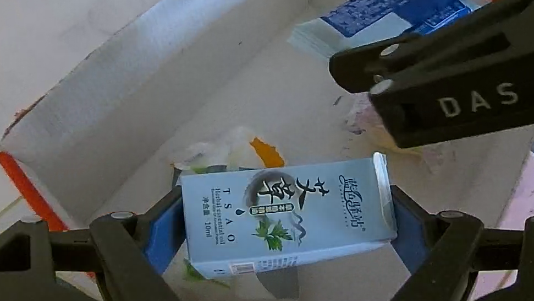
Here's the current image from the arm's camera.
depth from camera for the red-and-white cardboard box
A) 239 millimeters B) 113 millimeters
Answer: A) 239 millimeters
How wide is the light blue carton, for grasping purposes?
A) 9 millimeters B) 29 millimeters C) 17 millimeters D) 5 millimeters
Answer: B) 29 millimeters
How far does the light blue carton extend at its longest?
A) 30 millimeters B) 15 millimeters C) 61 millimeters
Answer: C) 61 millimeters
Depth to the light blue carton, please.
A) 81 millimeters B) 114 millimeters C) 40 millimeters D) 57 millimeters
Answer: B) 114 millimeters
